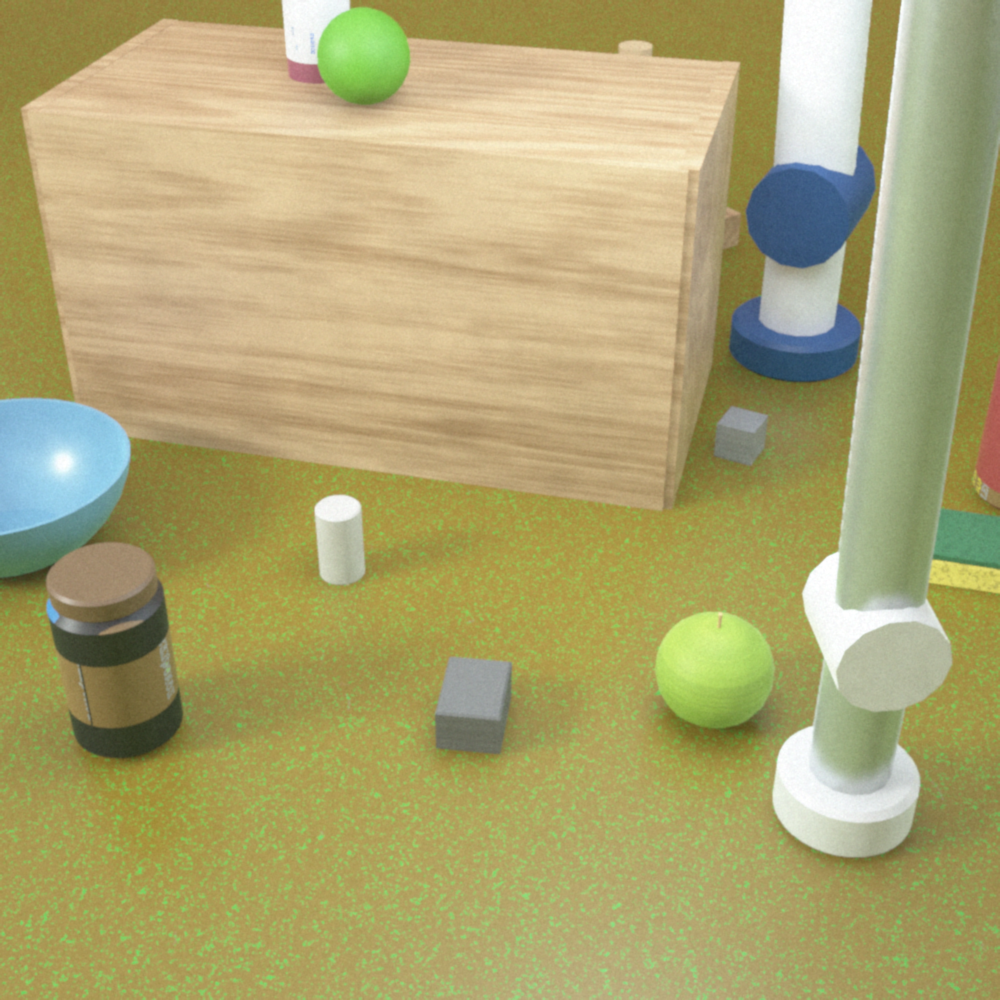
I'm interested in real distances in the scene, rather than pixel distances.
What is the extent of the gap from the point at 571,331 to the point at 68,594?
40.4cm

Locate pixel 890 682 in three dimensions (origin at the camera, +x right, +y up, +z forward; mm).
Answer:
(199, -93, 743)

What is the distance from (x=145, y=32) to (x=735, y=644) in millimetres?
727

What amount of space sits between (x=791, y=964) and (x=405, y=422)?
0.517 m

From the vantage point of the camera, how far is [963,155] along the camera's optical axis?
597 millimetres

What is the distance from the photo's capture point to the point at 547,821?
83.1 cm

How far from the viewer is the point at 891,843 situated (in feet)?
2.645

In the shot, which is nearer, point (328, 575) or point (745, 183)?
point (328, 575)

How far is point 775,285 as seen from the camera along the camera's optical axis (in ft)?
4.085

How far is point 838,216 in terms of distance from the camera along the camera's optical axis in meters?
1.171

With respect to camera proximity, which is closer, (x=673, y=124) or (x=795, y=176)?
(x=673, y=124)

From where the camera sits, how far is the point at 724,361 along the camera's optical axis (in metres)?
1.292

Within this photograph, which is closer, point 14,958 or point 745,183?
point 14,958

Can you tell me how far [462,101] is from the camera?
3.486ft

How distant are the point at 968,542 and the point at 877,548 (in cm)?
33.6

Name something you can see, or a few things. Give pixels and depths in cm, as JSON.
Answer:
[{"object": "ball", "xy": [363, 56], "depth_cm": 101.0}]

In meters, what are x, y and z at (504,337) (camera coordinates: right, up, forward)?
(0.003, 0.117, 1.047)

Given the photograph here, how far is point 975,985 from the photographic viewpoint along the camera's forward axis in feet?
2.422
